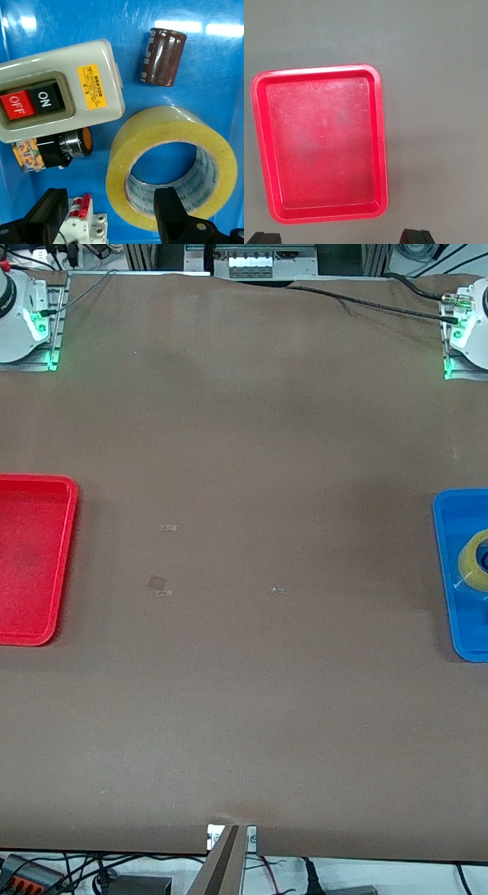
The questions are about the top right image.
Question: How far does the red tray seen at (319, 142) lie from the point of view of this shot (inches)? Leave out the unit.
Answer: 23.4

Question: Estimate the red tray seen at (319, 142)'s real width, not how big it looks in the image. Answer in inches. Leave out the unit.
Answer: 10.4

